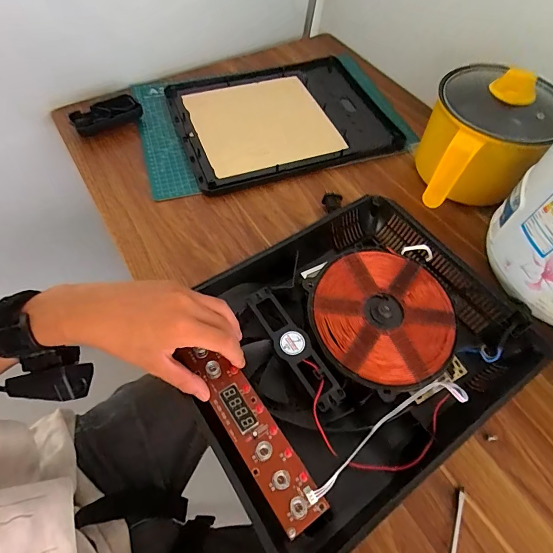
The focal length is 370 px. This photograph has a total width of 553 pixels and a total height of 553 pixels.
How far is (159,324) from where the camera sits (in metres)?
0.30

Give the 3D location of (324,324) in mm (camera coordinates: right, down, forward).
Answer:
(49, 50, 384)

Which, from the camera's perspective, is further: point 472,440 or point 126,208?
point 126,208

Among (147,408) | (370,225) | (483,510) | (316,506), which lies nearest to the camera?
(316,506)

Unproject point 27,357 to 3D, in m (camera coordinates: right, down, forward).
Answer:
(-0.212, 0.069, 0.317)

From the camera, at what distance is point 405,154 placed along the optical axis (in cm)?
60.9

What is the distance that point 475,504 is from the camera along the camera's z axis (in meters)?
0.34

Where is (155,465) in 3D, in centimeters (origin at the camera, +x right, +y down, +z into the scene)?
(-16.3, 25.4, 49.9)

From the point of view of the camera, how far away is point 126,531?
429mm

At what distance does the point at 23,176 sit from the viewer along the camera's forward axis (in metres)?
0.72

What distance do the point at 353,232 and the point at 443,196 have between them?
134 millimetres

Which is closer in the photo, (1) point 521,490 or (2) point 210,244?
(1) point 521,490

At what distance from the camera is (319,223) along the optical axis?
0.46 m

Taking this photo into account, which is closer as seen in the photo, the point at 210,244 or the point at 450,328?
the point at 450,328

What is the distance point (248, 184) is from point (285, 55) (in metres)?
0.41

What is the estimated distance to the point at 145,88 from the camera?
674mm

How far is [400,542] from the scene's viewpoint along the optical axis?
0.32m

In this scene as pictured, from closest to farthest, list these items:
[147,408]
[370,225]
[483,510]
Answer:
1. [483,510]
2. [370,225]
3. [147,408]

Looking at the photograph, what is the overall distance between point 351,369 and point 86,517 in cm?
31.9

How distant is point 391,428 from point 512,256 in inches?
9.65

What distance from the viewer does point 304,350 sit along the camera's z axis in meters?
0.37

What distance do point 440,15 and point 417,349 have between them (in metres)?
1.14

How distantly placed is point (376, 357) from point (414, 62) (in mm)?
1199
